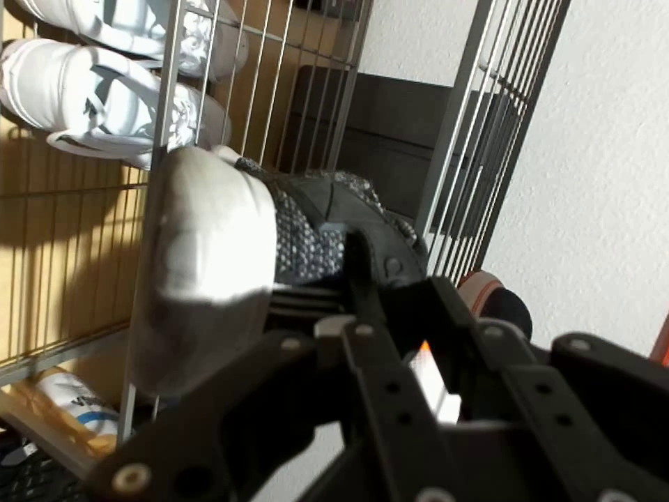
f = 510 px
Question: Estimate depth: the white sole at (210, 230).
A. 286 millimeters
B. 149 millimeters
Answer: B

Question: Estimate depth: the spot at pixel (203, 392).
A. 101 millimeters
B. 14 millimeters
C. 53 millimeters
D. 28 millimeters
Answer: A

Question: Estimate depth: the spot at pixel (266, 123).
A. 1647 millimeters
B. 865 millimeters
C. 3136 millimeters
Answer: B

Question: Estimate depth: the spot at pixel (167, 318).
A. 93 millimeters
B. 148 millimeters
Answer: B

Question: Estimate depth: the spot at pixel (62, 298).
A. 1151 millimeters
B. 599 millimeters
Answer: B

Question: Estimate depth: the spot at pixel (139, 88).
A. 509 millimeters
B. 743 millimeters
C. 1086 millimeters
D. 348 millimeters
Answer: A

